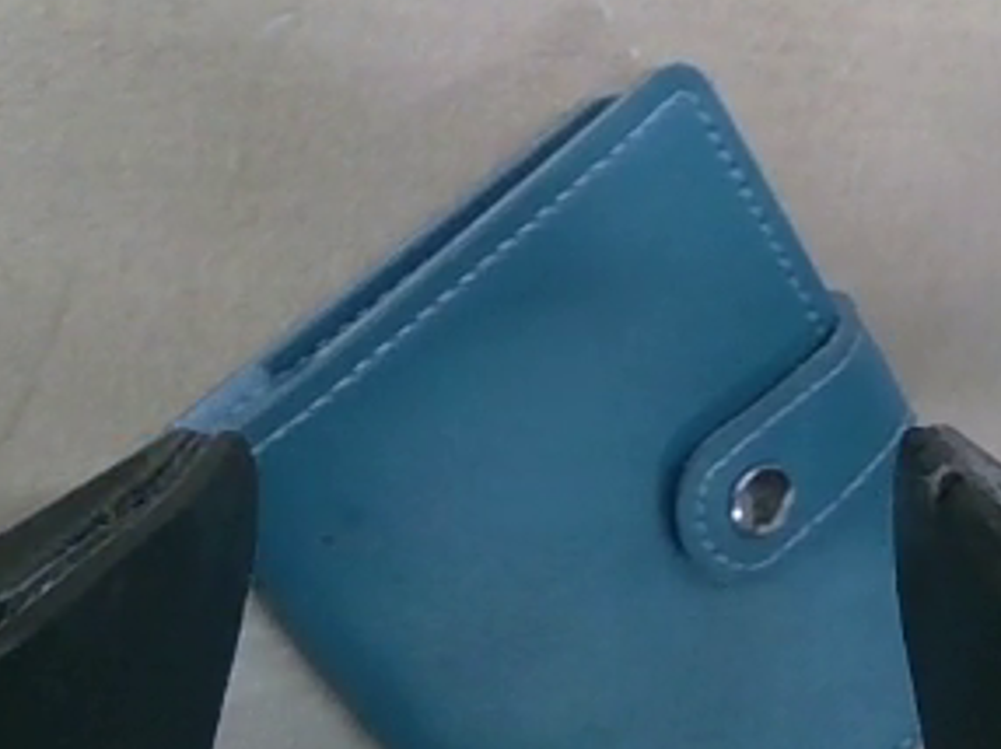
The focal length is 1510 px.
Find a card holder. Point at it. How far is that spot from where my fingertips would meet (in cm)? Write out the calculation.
Where the fingertips would meet: at (566, 465), depth ≈ 14.8 cm
Card holder: at (575, 425), depth ≈ 18.1 cm
Ahead = object depth - fingertip depth = 18.1 - 14.8 = 3.3 cm
Right of the fingertips ≈ -0.1 cm
Down from the fingertips ≈ 0.1 cm
Straight-line distance = √(ahead² + right² + down²) = √(3.3² + (-0.1)² + 0.1²) = 3.3 cm
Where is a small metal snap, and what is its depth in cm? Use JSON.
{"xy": [761, 495], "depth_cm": 19.3}
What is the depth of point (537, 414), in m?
0.178
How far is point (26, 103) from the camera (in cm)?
15.8
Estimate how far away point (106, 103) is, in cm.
16.3
